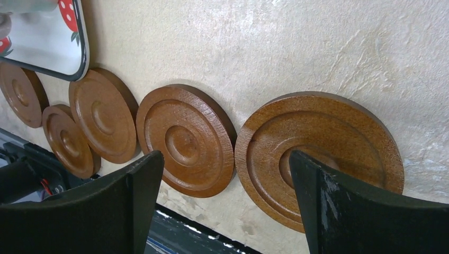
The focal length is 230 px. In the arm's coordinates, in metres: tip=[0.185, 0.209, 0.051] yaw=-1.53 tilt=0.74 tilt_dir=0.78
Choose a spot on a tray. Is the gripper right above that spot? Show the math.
Tray: pixel (44, 47)
Going straight down, the gripper lands at: (246, 139)
Gap right in the image ≈ -0.260 m
Gap up in the image ≈ 0.063 m
Image right, in the arm's axes = (cos(yaw), sin(yaw)) = (cos(-1.53), sin(-1.53)) = (0.041, -0.999)
Image up, in the arm's axes = (-sin(yaw), cos(yaw)) = (0.999, 0.041)
Move = gap right × image right + gap up × image up = -0.260 × (0.041, -0.999) + 0.063 × (0.999, 0.041) = (0.052, 0.262) m
Goal = tip + move = (0.185, 0.209) + (0.052, 0.262) = (0.237, 0.471) m
Distance to move = √(0.052² + 0.262²) = 0.267 m
Lined up (within 0.02 m)? 0.267 ≥ 0.02, so no
